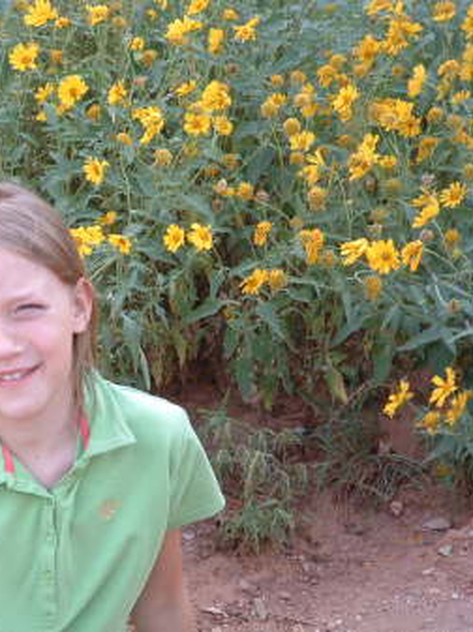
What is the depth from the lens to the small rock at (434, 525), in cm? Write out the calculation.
Edges: (422, 524), (451, 524)
Real size across the view ≈ 6.9 cm
Apparent size = 451 − 422 = 29 px
Focal length ≈ 1360 px
Depth = focal length × real size ÷ apparent size = 1360 × 6.9 ÷ 29 = 323.6 cm
